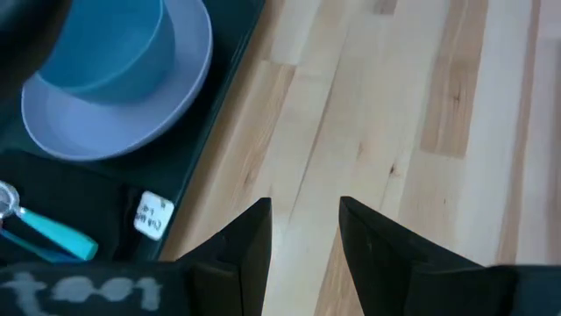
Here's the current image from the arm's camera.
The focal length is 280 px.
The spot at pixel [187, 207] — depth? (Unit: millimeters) 296 mm
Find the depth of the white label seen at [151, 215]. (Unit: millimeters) 282 mm
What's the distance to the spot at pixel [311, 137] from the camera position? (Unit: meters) 0.292 m
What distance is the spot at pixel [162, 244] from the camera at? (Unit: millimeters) 268 mm
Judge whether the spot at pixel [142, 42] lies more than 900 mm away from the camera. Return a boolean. False
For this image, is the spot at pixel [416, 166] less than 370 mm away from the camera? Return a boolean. True
